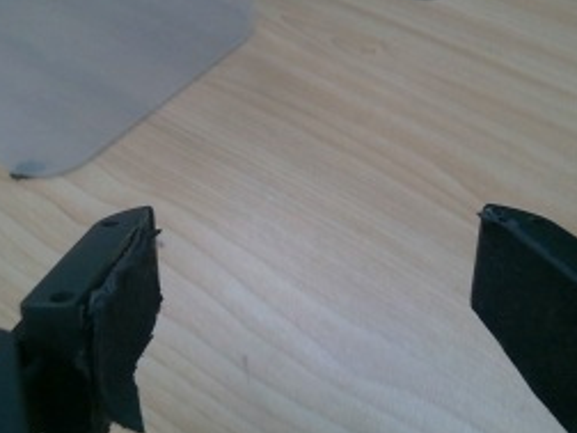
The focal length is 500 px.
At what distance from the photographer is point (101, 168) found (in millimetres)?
231

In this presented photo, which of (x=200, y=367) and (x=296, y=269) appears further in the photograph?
(x=296, y=269)

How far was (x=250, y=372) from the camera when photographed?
7.06 inches

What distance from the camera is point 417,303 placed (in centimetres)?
20.0

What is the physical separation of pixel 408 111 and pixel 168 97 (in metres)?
0.129

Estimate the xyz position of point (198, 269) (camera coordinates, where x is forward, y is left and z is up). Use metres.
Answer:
(0.203, 0.037, -0.021)

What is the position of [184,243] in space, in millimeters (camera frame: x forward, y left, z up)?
(209, 44, -12)

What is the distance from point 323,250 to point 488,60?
0.573 feet

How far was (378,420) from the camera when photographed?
173 millimetres

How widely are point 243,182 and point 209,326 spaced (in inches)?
2.84

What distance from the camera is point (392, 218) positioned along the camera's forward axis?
8.81 inches

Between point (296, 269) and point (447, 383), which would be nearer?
point (447, 383)

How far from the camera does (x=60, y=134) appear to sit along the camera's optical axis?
218 mm

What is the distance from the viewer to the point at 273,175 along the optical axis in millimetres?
235

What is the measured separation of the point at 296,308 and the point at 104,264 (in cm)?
12.6

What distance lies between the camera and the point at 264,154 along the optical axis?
24.2 cm

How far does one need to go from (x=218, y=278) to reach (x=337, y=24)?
0.641ft

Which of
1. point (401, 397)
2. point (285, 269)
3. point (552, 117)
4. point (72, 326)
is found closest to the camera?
point (72, 326)

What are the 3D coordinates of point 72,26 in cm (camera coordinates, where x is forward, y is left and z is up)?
(19.6, 8.8, 7.7)

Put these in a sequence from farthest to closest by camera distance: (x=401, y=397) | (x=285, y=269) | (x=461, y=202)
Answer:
(x=461, y=202)
(x=285, y=269)
(x=401, y=397)

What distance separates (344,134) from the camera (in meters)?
0.254

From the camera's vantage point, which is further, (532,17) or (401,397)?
(532,17)

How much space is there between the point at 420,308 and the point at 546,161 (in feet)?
0.369
